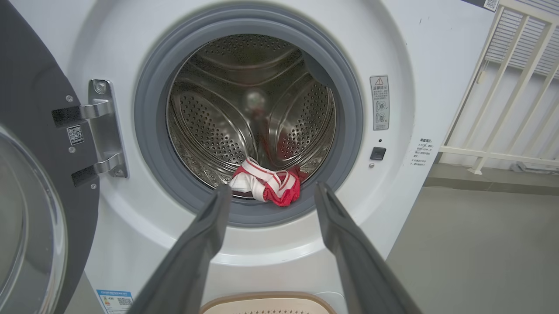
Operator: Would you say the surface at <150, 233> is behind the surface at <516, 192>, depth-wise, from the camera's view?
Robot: No.
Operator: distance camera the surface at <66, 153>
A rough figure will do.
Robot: Estimated at 23 centimeters.
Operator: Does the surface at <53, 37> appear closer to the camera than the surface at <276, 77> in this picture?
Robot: Yes.
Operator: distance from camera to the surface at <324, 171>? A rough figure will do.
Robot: Depth: 39 centimeters.
